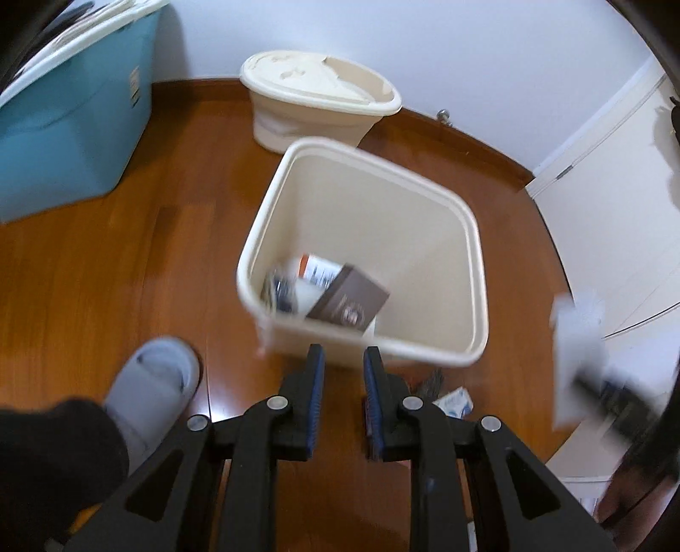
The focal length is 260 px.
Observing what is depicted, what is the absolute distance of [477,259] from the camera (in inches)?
10.94

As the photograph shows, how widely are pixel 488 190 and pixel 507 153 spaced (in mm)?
297

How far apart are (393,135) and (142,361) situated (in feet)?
3.05

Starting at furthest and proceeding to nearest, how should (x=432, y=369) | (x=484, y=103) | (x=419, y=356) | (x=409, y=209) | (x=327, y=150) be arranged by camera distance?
(x=484, y=103), (x=432, y=369), (x=409, y=209), (x=327, y=150), (x=419, y=356)

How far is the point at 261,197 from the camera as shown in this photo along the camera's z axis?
1.701ft

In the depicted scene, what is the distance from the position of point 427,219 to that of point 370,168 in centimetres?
10.8

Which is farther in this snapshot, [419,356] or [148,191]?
[148,191]

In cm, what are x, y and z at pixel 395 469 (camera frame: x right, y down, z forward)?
(10.8, 35.3, 40.3)

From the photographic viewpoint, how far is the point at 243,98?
0.60 meters

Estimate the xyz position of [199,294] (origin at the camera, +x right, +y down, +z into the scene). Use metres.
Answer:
(-0.244, 0.015, 0.410)

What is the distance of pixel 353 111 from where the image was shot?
428mm

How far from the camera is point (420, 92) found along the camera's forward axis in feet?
2.14

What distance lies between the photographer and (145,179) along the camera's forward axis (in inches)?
17.28

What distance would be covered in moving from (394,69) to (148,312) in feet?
2.88

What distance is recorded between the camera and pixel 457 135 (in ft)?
2.67

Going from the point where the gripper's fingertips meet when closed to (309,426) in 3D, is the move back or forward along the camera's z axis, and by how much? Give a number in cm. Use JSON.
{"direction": "back", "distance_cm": 5.8}

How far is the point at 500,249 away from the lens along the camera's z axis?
2.478ft

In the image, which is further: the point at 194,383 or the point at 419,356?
the point at 194,383

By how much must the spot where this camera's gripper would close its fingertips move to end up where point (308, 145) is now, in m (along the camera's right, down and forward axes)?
(-0.033, -0.186, 0.119)

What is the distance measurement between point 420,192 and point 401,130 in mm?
697

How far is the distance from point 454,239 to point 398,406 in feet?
0.96

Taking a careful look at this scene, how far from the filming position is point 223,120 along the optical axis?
0.57 metres

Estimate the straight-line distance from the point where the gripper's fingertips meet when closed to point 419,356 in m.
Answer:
0.11

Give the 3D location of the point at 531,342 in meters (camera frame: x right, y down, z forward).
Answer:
(0.624, 0.182, 0.663)

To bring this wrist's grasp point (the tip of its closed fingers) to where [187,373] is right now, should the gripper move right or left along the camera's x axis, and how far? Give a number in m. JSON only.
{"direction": "left", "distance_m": 0.227}

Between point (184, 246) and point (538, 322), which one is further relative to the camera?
point (538, 322)

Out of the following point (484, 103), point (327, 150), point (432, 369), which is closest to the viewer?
point (327, 150)
